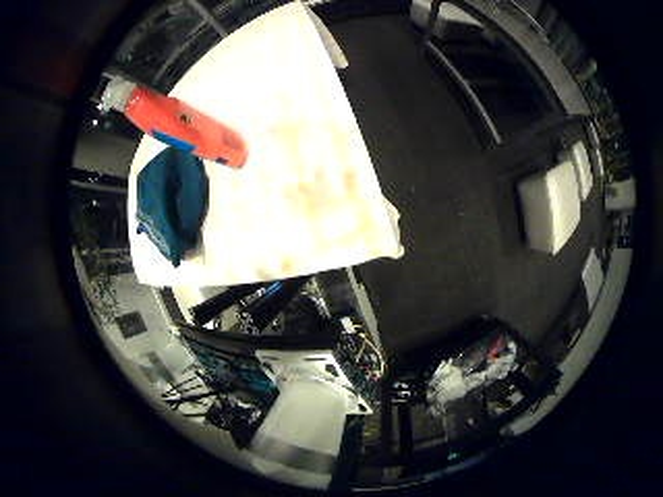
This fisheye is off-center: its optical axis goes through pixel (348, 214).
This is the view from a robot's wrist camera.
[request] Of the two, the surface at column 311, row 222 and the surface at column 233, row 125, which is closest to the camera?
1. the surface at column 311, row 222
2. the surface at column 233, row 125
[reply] 1.
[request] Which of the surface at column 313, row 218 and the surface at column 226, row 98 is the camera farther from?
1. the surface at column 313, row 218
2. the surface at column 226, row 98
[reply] 2.
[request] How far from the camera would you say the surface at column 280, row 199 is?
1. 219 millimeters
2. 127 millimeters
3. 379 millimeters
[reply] 1.
